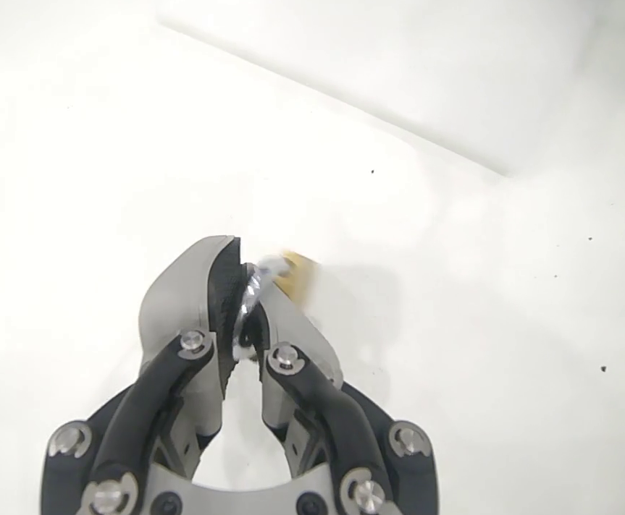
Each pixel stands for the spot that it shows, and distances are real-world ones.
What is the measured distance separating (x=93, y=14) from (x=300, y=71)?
0.128 metres

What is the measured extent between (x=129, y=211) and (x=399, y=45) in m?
0.160

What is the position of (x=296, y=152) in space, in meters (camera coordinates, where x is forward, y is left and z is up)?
(0.175, 0.008, 0.052)

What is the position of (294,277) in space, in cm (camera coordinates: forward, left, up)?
(16.9, 0.9, -1.0)

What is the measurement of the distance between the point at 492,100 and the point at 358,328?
0.415 ft

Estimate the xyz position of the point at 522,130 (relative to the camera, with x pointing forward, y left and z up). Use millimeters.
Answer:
(180, -98, 60)

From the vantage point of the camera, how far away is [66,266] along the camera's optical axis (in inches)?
6.50

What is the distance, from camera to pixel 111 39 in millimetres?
178

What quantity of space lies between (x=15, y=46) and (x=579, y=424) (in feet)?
1.193

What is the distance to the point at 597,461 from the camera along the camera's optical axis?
0.170 metres

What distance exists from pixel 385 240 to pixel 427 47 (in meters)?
0.098

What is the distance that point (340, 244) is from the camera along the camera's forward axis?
0.172 meters

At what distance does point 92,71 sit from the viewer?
17.6cm

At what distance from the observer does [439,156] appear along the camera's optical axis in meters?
0.178

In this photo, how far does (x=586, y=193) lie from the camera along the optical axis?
180mm

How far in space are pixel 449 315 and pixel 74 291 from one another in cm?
19.0

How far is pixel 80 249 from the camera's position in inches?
6.54

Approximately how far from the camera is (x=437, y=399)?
0.552ft
